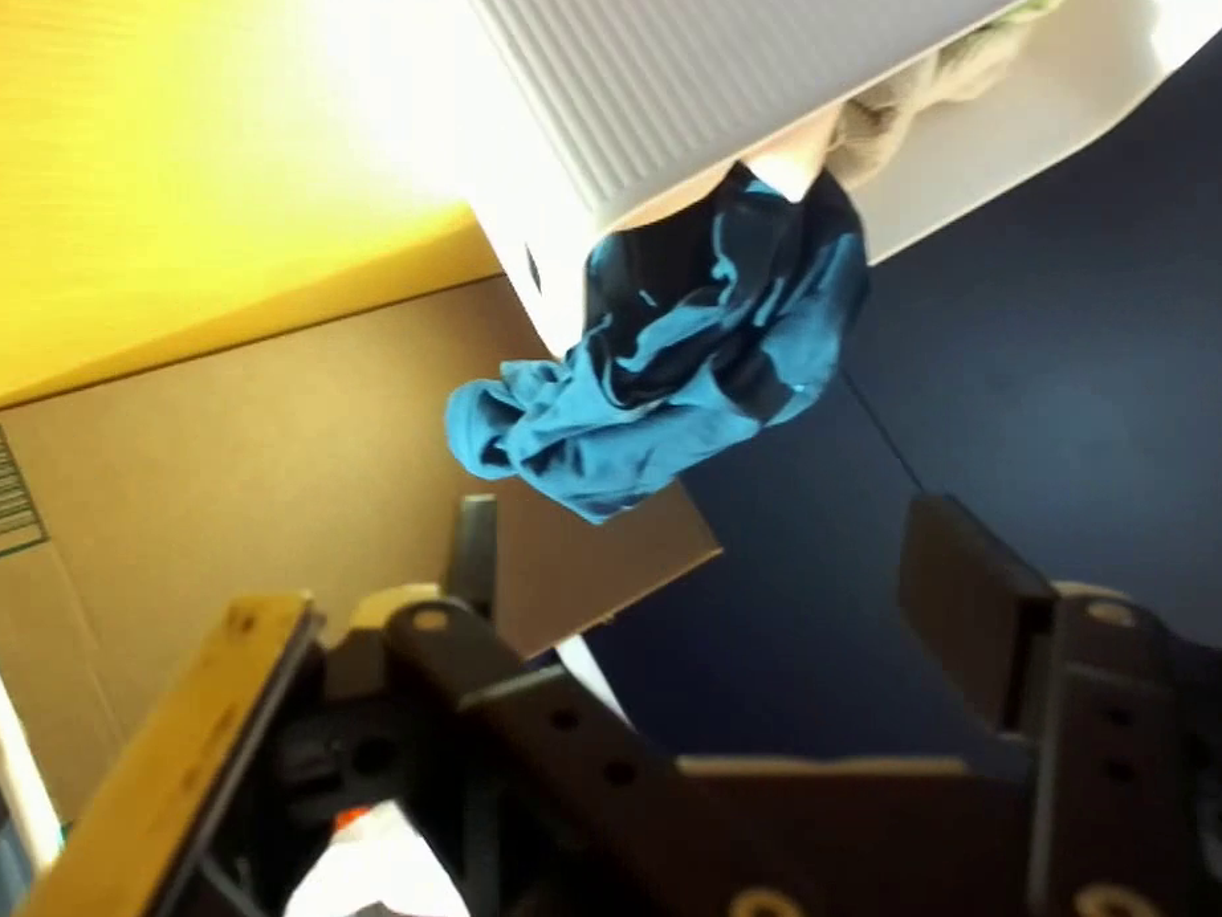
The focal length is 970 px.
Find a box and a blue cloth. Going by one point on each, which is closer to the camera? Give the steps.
Box: at (248, 472), depth: about 60.3 cm
Blue cloth: at (725, 286), depth: about 39.8 cm
Depths: 39.8 < 60.3
Closer: blue cloth
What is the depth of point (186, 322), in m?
0.557
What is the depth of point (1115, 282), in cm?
107.0
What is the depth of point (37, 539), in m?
0.524
